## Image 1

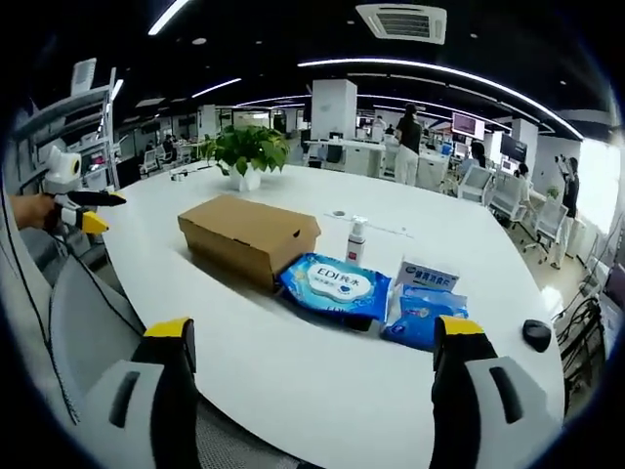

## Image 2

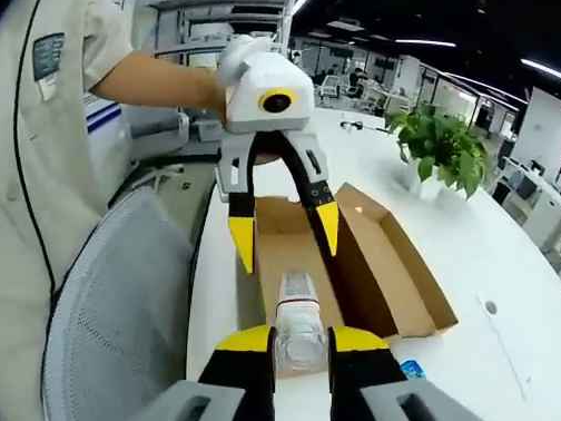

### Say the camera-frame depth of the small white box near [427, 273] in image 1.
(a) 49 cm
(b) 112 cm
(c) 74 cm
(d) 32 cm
d

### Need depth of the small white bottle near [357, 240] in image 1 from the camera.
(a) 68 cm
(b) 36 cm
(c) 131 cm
b

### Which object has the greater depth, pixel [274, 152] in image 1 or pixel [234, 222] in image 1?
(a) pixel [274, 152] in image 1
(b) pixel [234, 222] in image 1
a

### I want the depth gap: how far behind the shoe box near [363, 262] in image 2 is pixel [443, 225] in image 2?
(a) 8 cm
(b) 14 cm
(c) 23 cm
c

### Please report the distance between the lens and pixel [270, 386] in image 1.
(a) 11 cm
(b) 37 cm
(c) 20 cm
c

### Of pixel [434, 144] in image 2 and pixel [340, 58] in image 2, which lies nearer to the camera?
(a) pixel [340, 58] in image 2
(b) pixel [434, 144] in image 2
b

